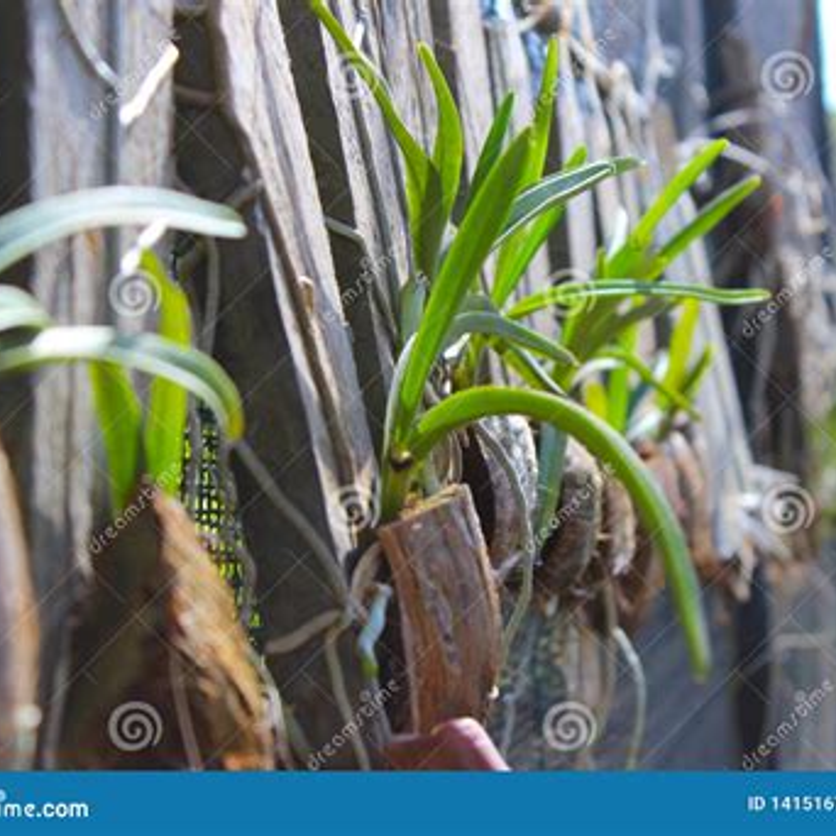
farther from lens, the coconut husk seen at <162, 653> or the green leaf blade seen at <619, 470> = green leaf blade
